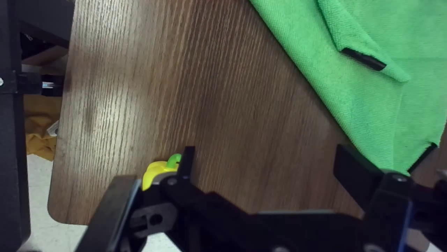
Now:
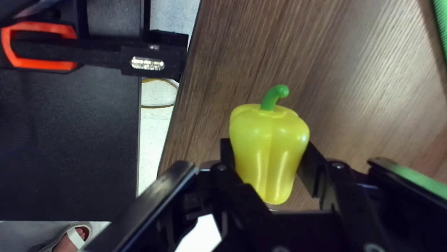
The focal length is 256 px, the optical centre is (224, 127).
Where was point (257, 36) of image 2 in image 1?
[123, 61]
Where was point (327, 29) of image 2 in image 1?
[183, 51]
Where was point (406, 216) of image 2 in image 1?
on the gripper
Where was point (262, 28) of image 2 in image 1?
[126, 55]
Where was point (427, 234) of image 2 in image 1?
on the gripper
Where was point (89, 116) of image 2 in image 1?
out of view
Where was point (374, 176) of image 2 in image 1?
on the gripper
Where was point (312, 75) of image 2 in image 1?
[181, 90]
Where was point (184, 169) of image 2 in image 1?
on the gripper
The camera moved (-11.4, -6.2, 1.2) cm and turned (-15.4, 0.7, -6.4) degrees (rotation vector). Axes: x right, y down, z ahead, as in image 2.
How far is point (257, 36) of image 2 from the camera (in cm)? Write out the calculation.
Match in image 1: (123, 61)
Lens distortion: small
Corrected for the turn = (123, 61) rotated by (15.4, -0.7, 6.4) degrees = (120, -34)
Disparity in x = 120 - 257 = -137 px
Pixels from centre = 120 - 224 = -104 px
Depth = (focal length * move right - pixels from centre * move ahead) / disparity = (256 * (-11.4) - (-104) * 1.2) / (-137) = (-2918.4 - (-124.8)) / (-137) = -2793.6 / (-137) = 20.4 cm
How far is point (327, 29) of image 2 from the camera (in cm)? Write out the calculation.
Match in image 1: (183, 51)
Lens distortion: small
Corrected for the turn = (183, 51) rotated by (15.4, -0.7, 6.4) degrees = (188, -38)
Disparity in x = 188 - 327 = -139 px
Pixels from centre = 188 - 224 = -36 px
Depth = (focal length * move right - pixels from centre * move ahead) / disparity = (256 * (-11.4) - (-36) * 1.2) / (-139) = (-2918.4 - (-43.2)) / (-139) = -2875.2 / (-139) = 20.7 cm
